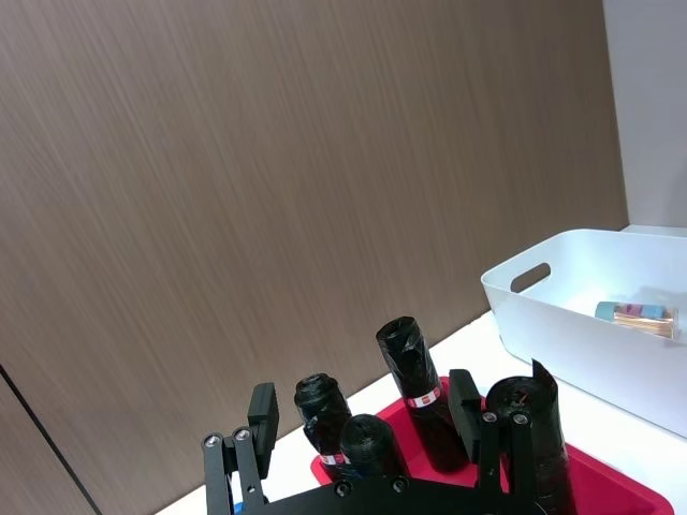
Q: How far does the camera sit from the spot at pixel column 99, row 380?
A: 466 mm
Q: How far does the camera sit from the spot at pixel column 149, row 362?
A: 487 mm
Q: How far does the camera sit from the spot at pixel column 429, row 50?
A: 598 mm
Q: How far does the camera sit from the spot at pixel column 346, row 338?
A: 597 mm
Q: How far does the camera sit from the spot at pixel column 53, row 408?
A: 449 mm
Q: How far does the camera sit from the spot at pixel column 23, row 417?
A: 438 mm
